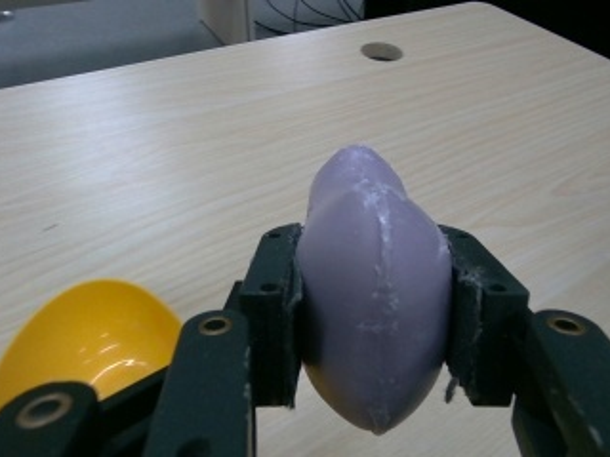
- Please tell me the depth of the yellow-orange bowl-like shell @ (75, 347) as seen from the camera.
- ~18.0 centimeters
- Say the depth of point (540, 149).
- ~36.5 centimeters
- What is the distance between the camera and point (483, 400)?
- ~7.5 centimeters
